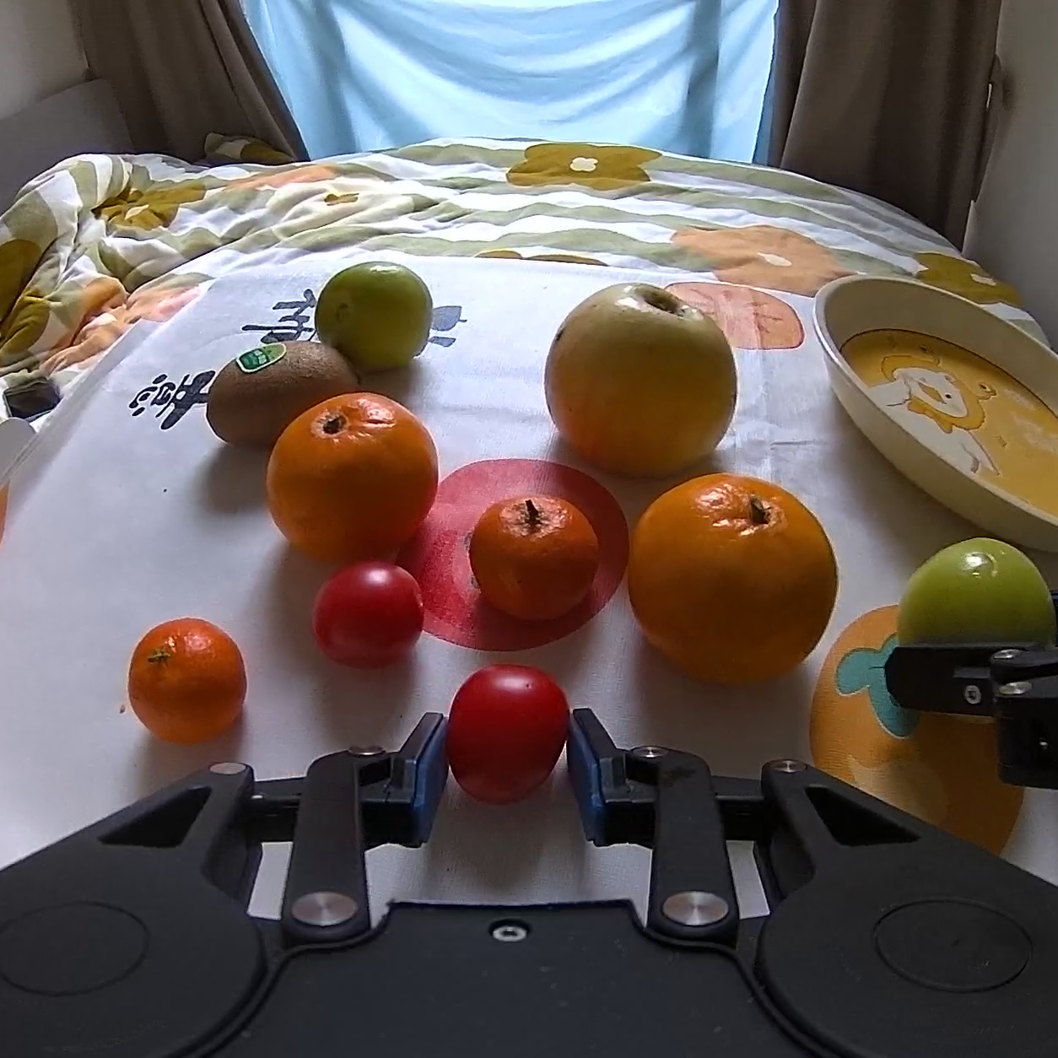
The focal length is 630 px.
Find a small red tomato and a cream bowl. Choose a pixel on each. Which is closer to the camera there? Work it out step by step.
Small red tomato: at (509, 714), depth ≈ 13.6 cm
Cream bowl: at (850, 306), depth ≈ 26.9 cm
Compare the depths: 13.6 < 26.9
Closer to the camera: small red tomato
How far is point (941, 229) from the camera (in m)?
1.02
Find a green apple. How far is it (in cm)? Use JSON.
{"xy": [373, 314], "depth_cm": 24.6}
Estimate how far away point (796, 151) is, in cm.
105.1
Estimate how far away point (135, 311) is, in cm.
75.7
